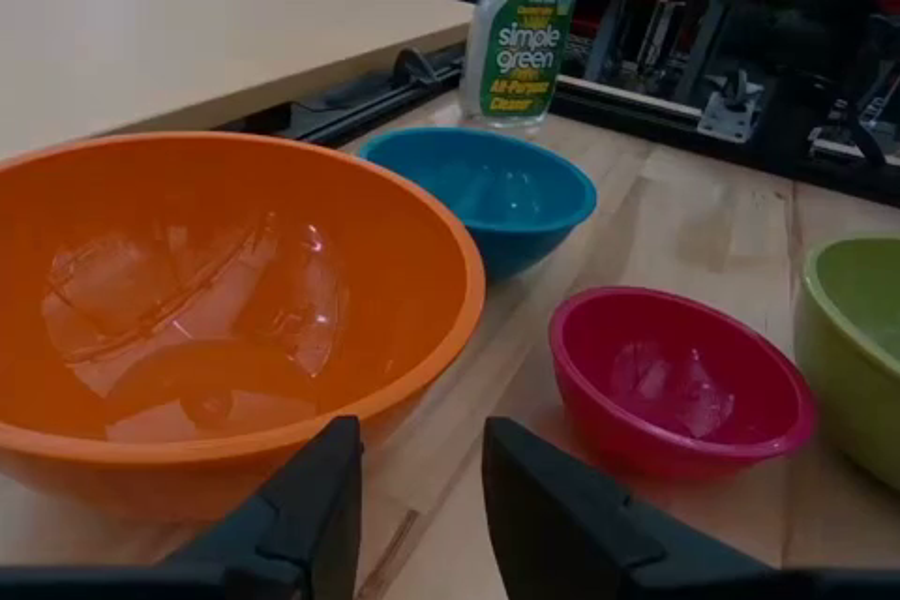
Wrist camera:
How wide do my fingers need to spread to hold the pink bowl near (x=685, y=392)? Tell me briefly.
The pink bowl near (x=685, y=392): about 0.114 meters.

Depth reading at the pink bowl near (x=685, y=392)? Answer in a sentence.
That's 0.308 meters.

